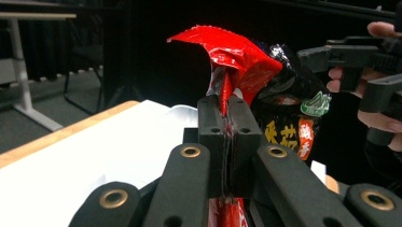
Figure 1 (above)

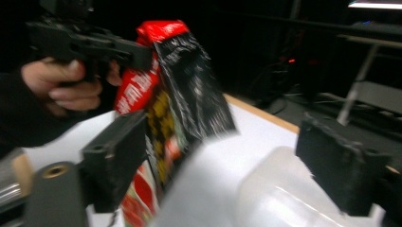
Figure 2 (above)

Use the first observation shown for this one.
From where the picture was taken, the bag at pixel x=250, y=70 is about 4.0 in away.
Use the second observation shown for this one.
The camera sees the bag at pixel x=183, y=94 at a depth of 6.8 in.
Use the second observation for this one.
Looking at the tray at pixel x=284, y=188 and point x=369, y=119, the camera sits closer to the tray at pixel x=284, y=188.
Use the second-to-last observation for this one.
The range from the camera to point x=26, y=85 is 62.0 in.
